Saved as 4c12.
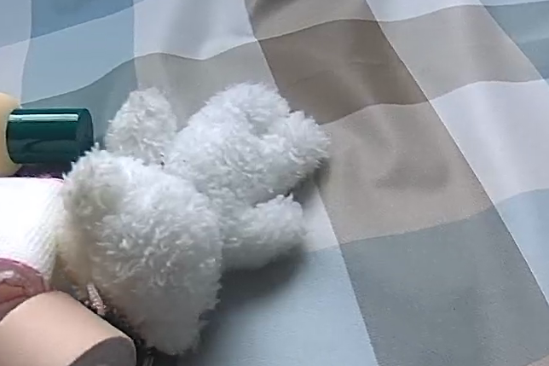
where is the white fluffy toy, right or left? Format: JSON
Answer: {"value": "left"}
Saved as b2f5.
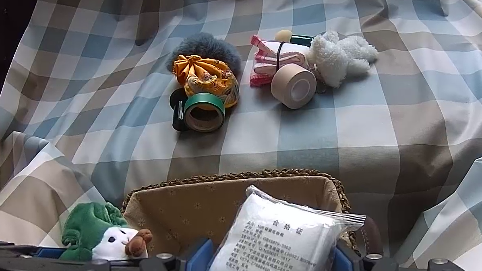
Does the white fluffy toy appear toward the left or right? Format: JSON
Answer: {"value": "right"}
